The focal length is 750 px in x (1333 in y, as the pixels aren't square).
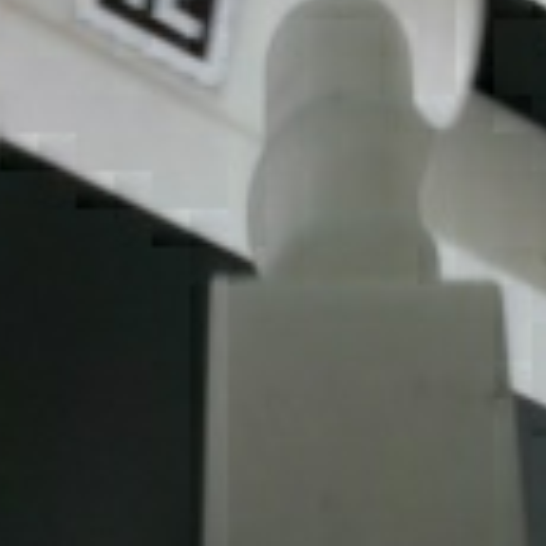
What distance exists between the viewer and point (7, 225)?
0.678 feet

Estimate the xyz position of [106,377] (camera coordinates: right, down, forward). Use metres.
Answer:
(-0.051, 0.018, 0.235)

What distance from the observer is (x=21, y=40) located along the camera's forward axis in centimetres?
13.9

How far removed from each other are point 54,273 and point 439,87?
120mm

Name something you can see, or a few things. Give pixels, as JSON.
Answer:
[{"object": "leg", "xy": [353, 372]}]

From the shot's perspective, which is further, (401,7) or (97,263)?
(97,263)

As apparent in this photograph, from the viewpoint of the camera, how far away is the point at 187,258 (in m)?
0.205

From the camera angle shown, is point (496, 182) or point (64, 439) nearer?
point (496, 182)

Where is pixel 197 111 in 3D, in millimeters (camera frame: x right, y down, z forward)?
(-14, -17, 142)

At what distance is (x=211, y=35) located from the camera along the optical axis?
0.134 m

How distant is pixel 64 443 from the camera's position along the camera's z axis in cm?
25.6

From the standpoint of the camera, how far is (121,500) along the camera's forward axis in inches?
10.63

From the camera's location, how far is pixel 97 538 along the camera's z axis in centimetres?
28.5

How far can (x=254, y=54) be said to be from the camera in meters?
0.135

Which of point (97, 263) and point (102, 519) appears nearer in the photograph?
point (97, 263)

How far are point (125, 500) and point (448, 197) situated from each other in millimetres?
156

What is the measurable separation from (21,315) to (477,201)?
0.136m
